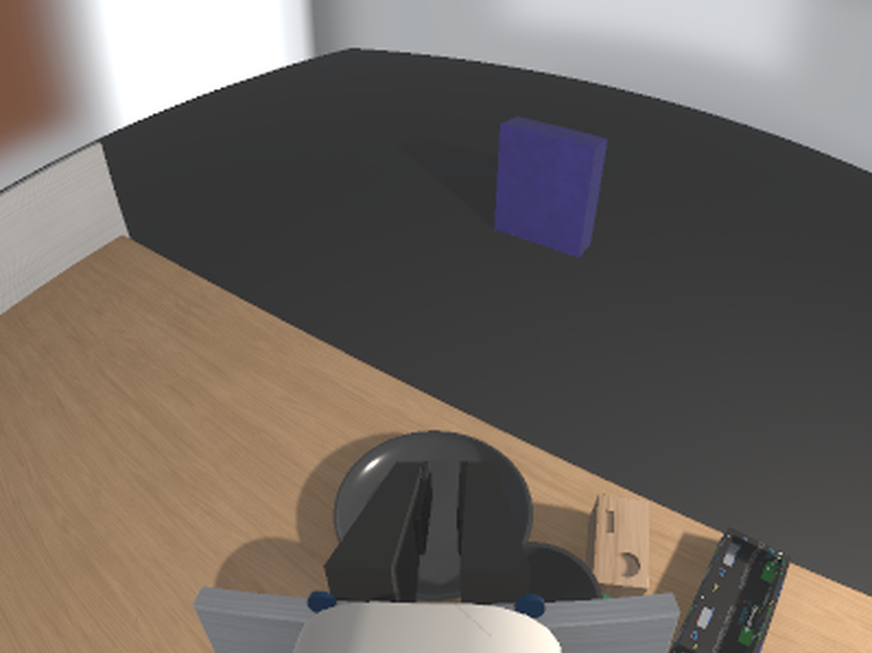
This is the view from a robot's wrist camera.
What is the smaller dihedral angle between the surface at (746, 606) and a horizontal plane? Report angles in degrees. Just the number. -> 1
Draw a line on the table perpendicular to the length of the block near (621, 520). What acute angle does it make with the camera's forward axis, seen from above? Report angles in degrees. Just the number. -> 76
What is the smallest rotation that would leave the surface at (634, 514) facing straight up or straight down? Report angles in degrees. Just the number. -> 0
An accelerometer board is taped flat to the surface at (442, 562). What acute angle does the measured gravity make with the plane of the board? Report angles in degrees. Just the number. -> 90
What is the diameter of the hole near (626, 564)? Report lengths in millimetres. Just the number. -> 22
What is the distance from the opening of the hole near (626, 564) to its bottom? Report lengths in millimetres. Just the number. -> 6
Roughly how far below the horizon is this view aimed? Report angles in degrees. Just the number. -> 40
